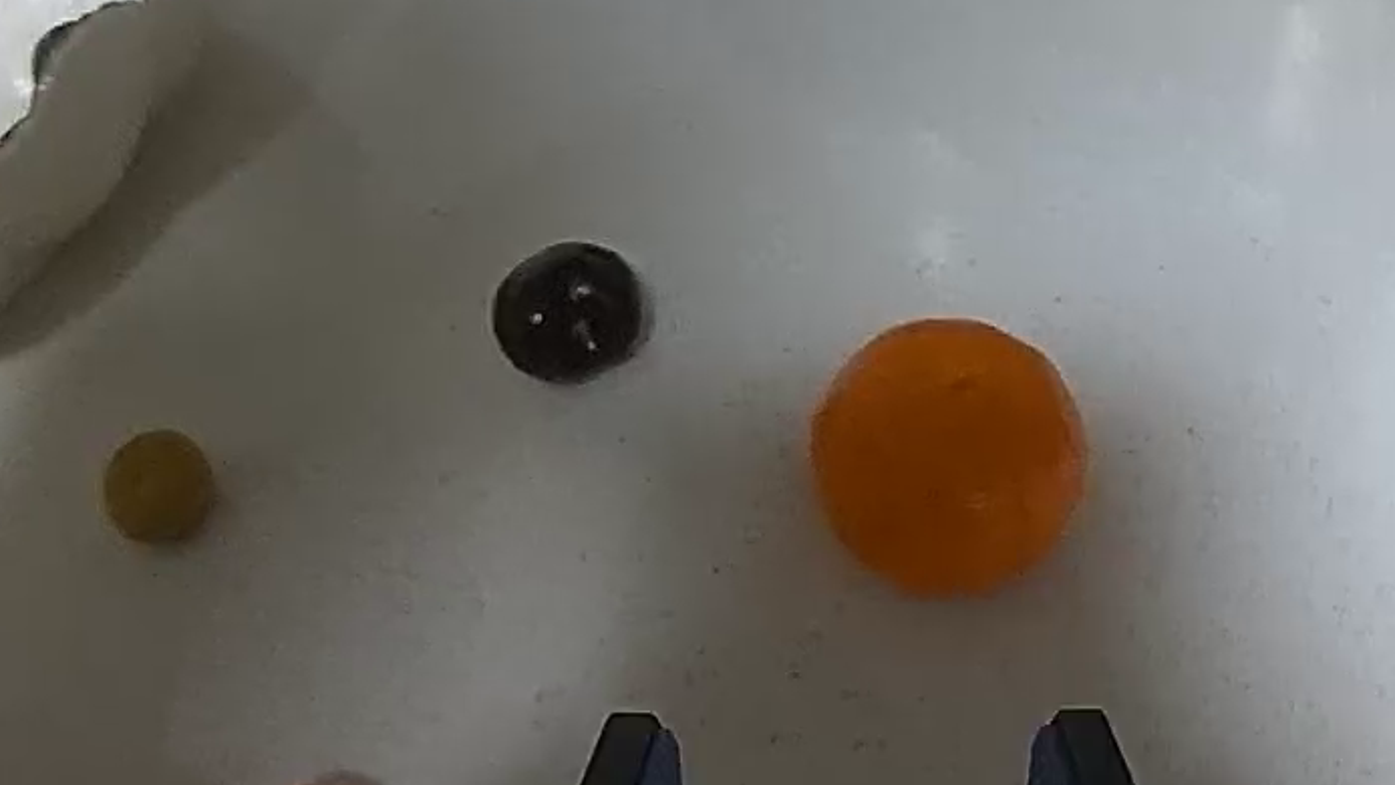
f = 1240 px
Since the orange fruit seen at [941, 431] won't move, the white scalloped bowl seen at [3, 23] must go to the right in the image to meet it.
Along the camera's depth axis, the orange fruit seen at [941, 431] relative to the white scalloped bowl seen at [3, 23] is closer.
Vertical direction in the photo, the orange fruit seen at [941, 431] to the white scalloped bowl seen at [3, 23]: up.
